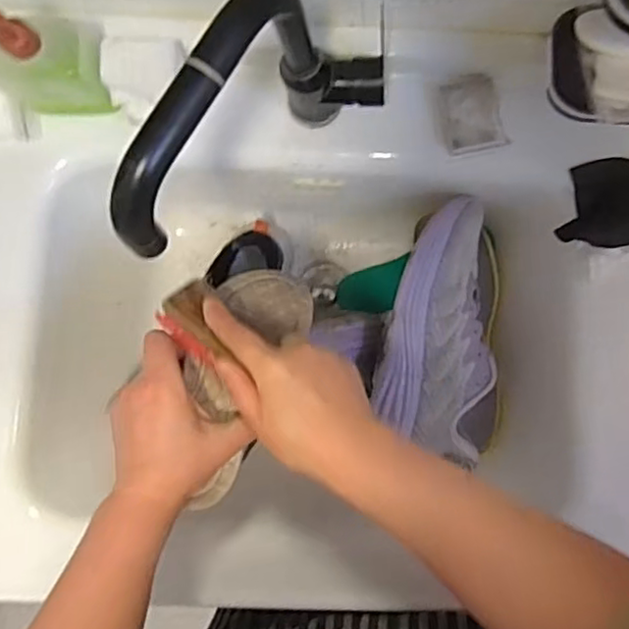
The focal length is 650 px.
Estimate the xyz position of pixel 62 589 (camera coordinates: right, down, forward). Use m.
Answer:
(-0.149, 0.165, 0.430)

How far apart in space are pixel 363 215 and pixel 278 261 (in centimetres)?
11.3

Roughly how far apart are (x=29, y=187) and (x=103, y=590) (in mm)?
368

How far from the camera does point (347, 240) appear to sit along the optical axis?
0.731 metres

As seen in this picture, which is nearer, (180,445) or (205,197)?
(180,445)

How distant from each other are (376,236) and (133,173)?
15.92 inches

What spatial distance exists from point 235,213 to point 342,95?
0.237m

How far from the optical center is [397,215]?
0.715 m

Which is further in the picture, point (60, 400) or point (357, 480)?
point (60, 400)

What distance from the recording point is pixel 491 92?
0.565 meters

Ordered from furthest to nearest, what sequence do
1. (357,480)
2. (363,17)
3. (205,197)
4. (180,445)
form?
(205,197) → (363,17) → (180,445) → (357,480)

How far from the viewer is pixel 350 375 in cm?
48.1

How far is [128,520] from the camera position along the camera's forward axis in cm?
44.7

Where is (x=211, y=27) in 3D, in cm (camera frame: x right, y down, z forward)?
(-5.6, -15.8, 35.9)

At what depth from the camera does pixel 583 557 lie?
0.363 metres

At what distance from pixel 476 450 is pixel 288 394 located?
26.7cm

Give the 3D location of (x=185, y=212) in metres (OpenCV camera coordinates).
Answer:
(-0.134, -0.110, 0.710)

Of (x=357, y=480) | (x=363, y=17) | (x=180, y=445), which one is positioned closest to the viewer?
(x=357, y=480)

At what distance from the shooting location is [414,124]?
26.46 inches

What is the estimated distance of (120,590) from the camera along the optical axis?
1.418 feet

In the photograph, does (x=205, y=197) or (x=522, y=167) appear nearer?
(x=522, y=167)

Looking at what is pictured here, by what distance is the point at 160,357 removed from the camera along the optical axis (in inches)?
19.09

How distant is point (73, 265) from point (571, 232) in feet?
1.528
